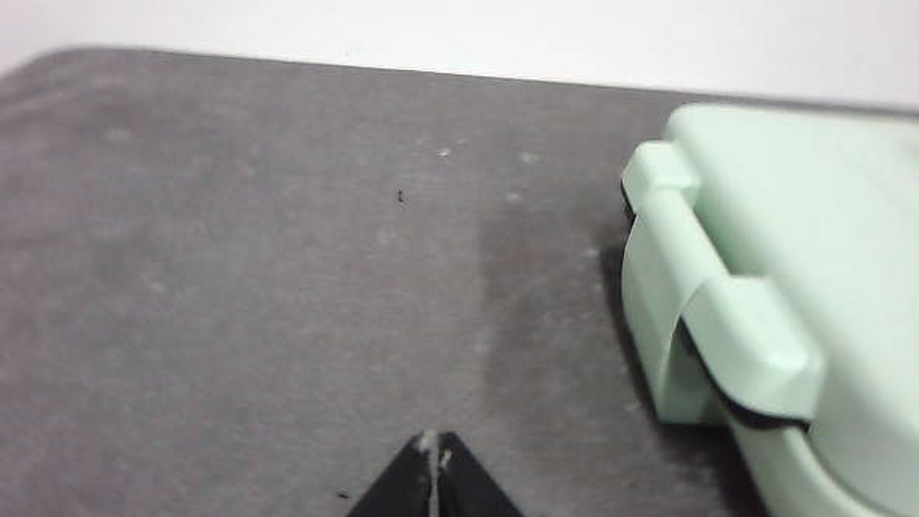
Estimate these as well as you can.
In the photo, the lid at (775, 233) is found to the right of the gripper.
